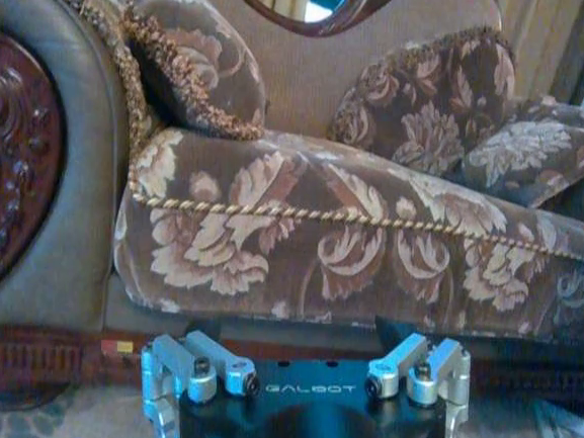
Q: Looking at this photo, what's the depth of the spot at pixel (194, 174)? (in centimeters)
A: 53.4
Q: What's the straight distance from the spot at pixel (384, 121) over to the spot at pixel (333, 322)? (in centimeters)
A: 77.5
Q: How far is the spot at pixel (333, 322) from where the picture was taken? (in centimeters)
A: 63.1
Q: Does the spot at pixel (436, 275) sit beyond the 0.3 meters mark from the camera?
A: Yes
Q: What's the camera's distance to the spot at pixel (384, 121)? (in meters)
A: 1.228
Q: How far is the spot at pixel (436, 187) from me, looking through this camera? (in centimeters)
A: 74.0
